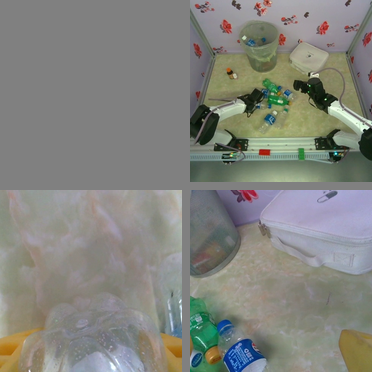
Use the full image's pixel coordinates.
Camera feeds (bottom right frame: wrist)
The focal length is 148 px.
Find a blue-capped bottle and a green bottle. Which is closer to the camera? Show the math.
Blue-capped bottle: pixel (240, 353), depth ≈ 22.3 cm
Green bottle: pixel (197, 322), depth ≈ 28.3 cm
Compare the depths: 22.3 < 28.3
Closer: blue-capped bottle
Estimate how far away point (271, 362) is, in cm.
25.3
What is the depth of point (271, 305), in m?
0.311
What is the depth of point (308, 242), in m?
0.277
